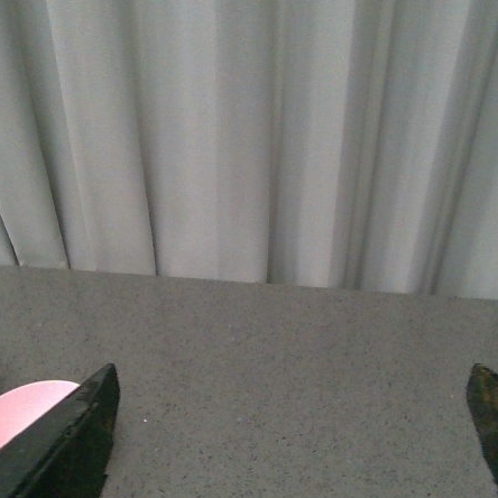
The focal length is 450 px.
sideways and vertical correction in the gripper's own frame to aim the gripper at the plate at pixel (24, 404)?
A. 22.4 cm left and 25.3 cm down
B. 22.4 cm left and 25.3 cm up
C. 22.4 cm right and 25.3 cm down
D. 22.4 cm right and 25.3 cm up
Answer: A.
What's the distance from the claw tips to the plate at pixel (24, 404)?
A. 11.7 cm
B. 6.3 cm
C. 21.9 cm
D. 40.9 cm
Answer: D.
